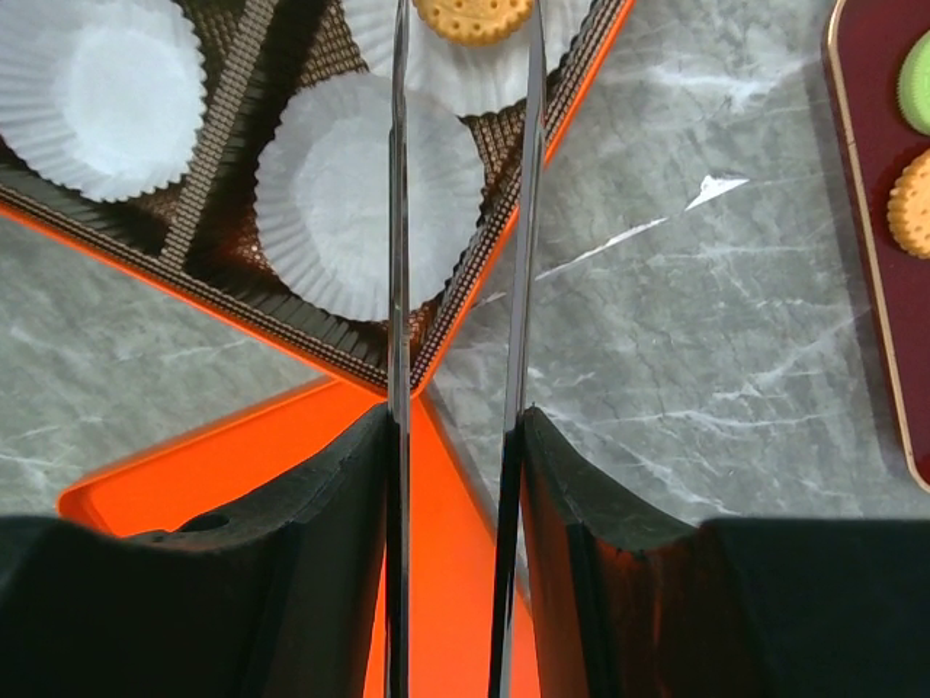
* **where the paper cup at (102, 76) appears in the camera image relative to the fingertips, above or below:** above
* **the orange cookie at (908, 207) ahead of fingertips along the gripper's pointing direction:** 4.3 in
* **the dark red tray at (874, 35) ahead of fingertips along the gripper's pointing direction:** 6.1 in
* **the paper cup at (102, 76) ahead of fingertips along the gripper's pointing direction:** 5.9 in
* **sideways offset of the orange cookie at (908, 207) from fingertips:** right: 7.1 in
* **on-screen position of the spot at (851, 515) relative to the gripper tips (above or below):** below
